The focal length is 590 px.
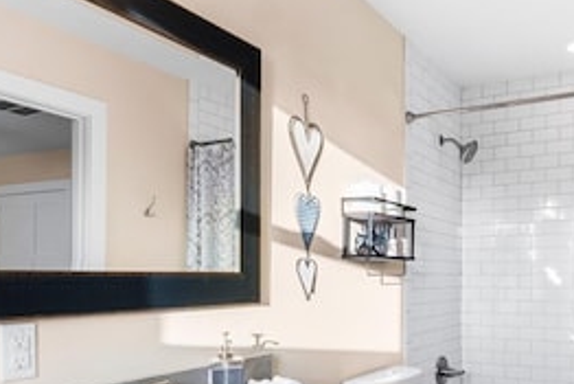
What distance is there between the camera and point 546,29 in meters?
2.82

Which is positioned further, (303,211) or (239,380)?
(303,211)

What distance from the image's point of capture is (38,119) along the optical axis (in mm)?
1452

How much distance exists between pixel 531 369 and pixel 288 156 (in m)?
2.08

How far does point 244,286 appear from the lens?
6.18 feet

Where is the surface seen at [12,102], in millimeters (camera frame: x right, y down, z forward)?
(-563, -176, 1413)

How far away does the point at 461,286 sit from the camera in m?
3.49

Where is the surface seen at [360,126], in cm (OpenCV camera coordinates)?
(34, -27, 258)

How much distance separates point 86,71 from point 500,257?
264 cm

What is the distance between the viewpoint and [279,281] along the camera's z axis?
6.71 feet

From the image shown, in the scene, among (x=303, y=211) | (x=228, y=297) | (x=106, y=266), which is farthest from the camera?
(x=303, y=211)

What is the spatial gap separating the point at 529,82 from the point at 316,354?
7.48 feet

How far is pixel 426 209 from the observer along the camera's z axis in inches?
125

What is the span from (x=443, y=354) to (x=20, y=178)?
8.14 feet

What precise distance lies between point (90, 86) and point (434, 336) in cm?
226

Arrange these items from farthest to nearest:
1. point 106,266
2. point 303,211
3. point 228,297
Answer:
point 303,211 > point 228,297 > point 106,266

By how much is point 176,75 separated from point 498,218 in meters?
2.36

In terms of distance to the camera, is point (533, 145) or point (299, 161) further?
point (533, 145)

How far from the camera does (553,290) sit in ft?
10.4

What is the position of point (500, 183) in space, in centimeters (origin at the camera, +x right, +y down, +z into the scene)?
(132, -5, 346)

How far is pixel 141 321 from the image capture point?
158 centimetres

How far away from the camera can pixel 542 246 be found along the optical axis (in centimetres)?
324

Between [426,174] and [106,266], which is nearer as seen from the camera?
[106,266]
